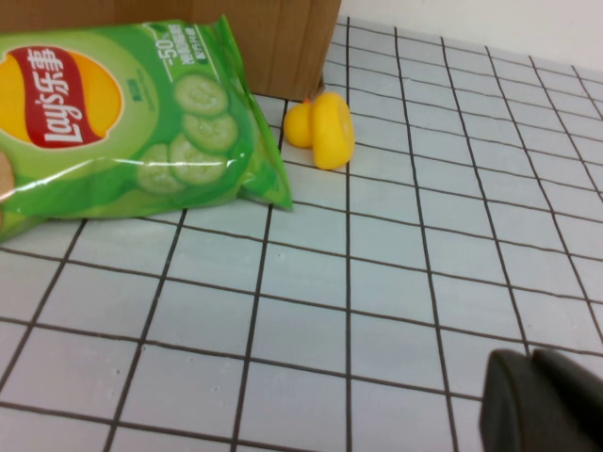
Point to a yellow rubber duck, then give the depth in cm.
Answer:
(322, 127), 36.6 cm

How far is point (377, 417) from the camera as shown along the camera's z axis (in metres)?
0.258

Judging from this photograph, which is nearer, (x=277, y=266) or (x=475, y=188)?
(x=277, y=266)

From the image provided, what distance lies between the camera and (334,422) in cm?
25.1

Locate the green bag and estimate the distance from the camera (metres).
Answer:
(123, 121), 0.288 metres

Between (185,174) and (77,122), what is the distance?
0.056 metres

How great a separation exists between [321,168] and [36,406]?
0.733 ft

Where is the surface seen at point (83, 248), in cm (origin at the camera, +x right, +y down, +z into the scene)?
(-11.0, 0.5, 29.3)

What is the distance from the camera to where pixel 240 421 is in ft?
0.797

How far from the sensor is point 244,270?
0.304m

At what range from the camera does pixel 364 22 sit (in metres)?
0.575

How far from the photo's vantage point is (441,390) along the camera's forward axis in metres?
0.276

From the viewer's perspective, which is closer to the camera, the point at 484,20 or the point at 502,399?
the point at 502,399

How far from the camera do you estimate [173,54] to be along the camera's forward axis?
1.059 feet

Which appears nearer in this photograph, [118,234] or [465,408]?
[465,408]

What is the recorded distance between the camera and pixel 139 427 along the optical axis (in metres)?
0.232

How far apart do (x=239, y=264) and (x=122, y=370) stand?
0.085 meters

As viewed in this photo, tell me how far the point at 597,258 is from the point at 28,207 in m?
0.337

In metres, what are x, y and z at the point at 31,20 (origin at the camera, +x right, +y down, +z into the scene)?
(-0.181, -0.148, 0.390)
